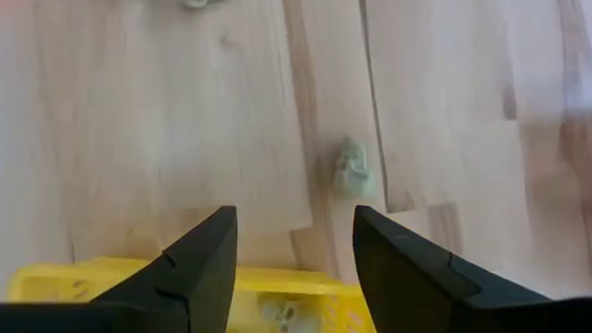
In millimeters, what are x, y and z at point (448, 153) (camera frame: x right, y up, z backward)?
(88, 7, -222)

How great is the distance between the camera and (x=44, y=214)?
0.612 ft

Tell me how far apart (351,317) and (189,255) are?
0.12 m

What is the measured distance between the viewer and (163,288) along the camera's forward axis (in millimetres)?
60

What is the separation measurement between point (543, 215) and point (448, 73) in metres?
0.10

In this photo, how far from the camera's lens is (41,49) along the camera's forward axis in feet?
0.60

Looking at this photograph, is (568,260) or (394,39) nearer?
(394,39)

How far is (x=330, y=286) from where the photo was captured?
0.15 m

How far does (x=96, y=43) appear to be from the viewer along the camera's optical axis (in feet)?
0.62

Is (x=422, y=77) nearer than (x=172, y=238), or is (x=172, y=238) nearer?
(x=172, y=238)

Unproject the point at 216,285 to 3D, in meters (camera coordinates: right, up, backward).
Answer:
(-0.016, -0.025, -0.075)

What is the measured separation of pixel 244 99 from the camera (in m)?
0.20

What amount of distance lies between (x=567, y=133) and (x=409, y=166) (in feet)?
0.33

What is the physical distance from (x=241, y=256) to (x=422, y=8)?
174mm

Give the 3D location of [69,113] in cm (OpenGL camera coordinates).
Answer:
(-12.0, 2.8, -18.7)

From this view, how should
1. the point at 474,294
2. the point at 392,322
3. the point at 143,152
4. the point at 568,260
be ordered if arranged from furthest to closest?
the point at 568,260, the point at 143,152, the point at 392,322, the point at 474,294

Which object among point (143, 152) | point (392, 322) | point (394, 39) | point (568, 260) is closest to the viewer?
point (392, 322)

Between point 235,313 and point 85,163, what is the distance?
0.12 m

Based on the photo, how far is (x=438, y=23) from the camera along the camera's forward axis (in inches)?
8.61

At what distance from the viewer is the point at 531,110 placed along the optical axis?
23.0cm

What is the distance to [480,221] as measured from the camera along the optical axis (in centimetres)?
22.7

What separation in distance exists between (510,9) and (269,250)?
0.652 ft

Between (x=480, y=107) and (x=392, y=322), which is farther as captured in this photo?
(x=480, y=107)
